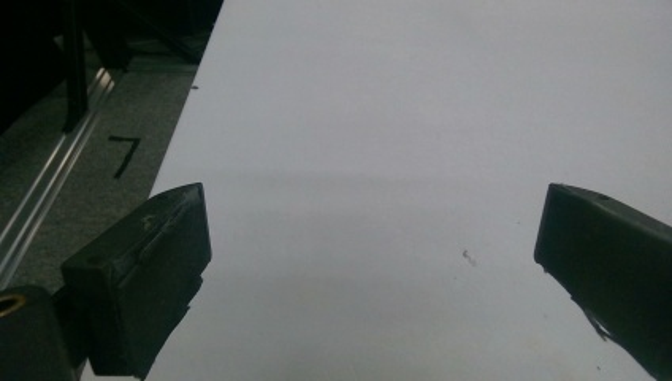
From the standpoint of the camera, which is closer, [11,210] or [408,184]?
[408,184]

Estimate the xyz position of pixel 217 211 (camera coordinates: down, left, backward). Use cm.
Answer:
(1.0, 5.9, -17.1)

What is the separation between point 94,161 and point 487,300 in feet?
3.902

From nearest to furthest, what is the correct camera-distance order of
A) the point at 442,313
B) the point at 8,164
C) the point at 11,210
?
the point at 442,313, the point at 11,210, the point at 8,164

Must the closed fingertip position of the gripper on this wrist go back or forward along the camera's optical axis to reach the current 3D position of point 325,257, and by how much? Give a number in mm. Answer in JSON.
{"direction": "forward", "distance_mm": 48}

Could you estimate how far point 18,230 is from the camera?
0.880 metres

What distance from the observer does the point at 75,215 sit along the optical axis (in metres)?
0.915

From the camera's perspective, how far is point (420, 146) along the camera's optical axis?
208 millimetres

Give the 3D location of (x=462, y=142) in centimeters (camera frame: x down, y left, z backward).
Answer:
(-3.0, -7.8, -21.3)

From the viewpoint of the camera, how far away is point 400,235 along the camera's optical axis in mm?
169

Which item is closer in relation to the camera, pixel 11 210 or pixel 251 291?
pixel 251 291

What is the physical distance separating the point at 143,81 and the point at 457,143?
1368mm

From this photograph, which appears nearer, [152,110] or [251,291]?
[251,291]

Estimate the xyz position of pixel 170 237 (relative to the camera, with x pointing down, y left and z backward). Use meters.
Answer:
(0.010, 0.035, -0.073)

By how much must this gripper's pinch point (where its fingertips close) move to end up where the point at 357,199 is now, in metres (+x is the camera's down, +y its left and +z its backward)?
(0.002, -0.001, -0.070)

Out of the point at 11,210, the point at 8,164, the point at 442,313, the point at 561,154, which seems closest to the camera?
the point at 442,313

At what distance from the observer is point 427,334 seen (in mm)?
142

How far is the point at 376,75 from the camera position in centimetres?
24.8

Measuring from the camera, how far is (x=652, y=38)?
0.313 m

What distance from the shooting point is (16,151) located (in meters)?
1.029

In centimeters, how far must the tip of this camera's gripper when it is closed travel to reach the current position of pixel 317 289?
5.9

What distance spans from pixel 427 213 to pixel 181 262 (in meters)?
0.130

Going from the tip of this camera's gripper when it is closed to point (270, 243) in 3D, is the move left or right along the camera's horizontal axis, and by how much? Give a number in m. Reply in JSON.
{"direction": "left", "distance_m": 0.041}

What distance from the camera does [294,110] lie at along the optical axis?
0.220 m

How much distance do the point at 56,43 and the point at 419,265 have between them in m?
1.316

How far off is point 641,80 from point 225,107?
1.039 feet

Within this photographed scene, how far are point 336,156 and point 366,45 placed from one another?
12.1cm
